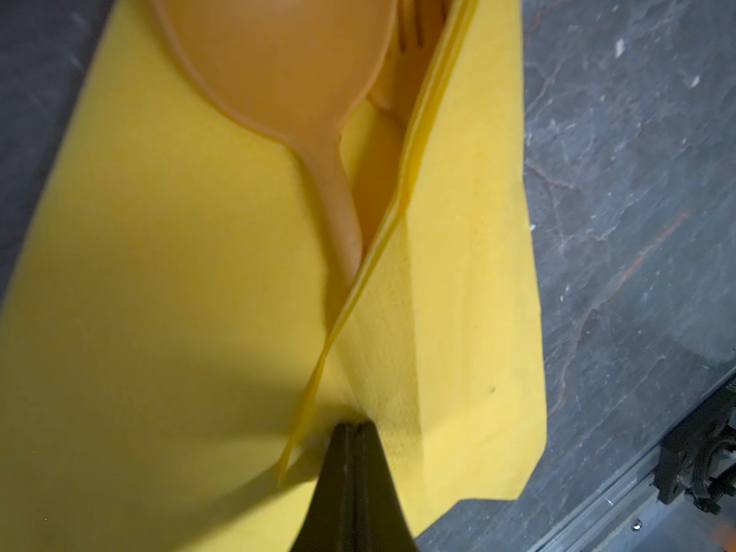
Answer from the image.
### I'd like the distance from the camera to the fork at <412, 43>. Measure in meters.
0.066

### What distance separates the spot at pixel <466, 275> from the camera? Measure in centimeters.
9.1

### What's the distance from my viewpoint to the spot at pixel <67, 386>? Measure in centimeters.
5.9

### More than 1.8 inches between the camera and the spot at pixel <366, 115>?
Yes

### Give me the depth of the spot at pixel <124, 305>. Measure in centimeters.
5.9

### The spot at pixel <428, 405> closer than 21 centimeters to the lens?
Yes

